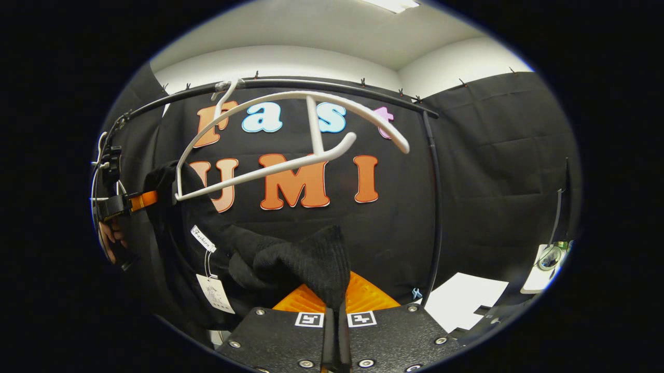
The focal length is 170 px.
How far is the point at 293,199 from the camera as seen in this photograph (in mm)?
890

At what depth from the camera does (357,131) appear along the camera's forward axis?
1052 millimetres

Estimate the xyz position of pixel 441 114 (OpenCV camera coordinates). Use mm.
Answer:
(1037, -822, 1183)

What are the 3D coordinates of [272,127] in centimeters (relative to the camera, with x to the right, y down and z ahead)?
(-36.7, -43.4, 88.9)

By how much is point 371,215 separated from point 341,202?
0.236 m

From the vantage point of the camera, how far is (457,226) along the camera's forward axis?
3.409ft

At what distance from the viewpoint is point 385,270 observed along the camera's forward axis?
108.9 cm

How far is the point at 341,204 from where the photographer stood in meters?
0.979

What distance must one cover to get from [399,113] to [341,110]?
584 mm

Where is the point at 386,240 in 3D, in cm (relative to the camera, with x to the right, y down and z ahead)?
(37.6, 39.8, 107.9)

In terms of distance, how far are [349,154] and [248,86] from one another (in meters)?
0.857

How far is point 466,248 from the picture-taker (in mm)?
931

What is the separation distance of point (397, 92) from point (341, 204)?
139.2 centimetres

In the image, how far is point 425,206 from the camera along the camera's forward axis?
1.247 meters

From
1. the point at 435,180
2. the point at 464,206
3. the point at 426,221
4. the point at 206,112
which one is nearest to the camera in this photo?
the point at 435,180

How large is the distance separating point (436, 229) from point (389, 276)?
1.073 m

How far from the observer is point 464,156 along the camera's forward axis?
3.298 ft

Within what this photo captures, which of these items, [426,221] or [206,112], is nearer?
[206,112]

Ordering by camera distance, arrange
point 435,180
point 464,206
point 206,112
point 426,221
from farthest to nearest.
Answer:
point 426,221 > point 464,206 > point 206,112 > point 435,180

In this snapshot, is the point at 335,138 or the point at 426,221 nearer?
the point at 335,138

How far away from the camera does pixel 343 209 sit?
98.3 centimetres

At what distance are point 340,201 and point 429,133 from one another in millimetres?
716

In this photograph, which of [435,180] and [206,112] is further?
[206,112]
